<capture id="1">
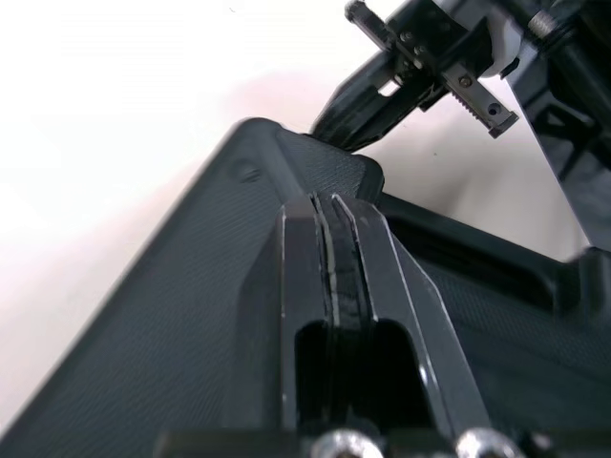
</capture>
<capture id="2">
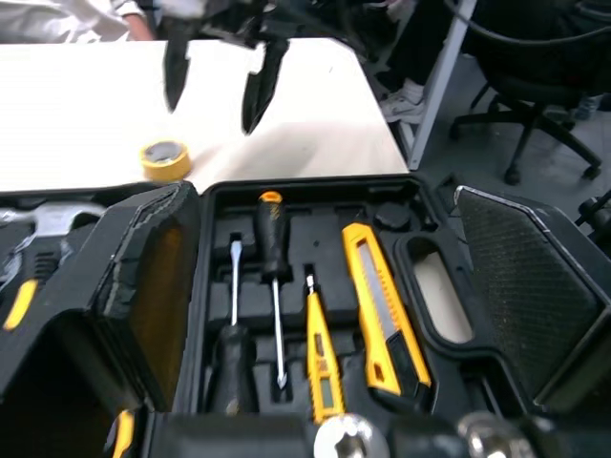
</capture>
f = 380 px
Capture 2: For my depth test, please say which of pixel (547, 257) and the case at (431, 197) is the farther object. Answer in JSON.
{"estimate": "case at (431, 197)"}
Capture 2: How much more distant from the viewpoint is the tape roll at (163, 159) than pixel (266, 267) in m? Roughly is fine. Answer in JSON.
{"estimate_m": 0.09}
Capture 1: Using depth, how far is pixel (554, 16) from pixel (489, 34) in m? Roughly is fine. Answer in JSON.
{"estimate_m": 0.03}
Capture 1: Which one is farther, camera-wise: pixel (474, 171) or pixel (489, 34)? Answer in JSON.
{"estimate": "pixel (474, 171)"}
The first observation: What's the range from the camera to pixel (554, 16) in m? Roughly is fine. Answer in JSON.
{"estimate_m": 0.13}
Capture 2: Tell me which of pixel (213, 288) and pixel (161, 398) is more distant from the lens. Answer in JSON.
{"estimate": "pixel (213, 288)"}
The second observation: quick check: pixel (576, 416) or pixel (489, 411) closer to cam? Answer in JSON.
{"estimate": "pixel (576, 416)"}
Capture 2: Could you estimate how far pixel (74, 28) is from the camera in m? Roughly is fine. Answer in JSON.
{"estimate_m": 0.82}
